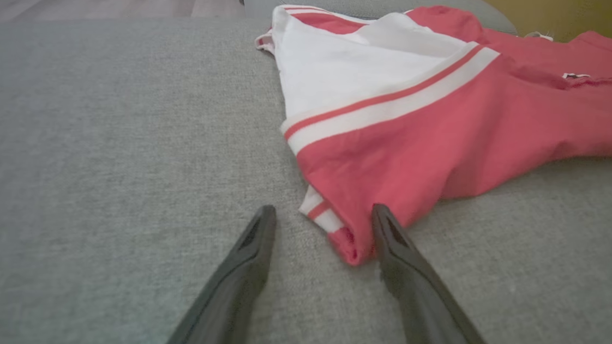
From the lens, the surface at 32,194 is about 9.0 cm away.
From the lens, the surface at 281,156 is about 11.1 cm away.
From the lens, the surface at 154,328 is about 6.7 cm away.
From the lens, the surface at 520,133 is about 12.2 cm away.
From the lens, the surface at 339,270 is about 8.1 cm away.
